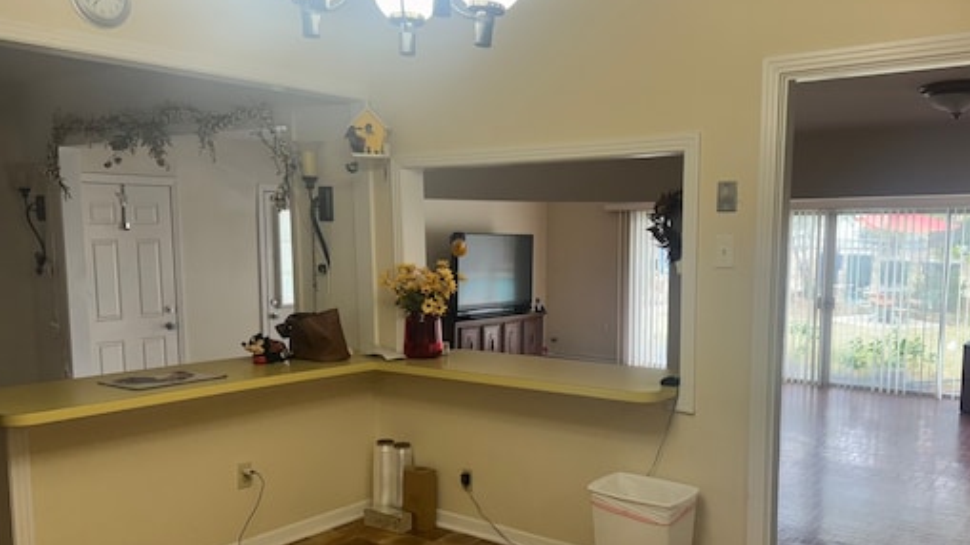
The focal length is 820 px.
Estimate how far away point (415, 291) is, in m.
4.10
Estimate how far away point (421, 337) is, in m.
4.18
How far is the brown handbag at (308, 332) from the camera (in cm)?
401.6
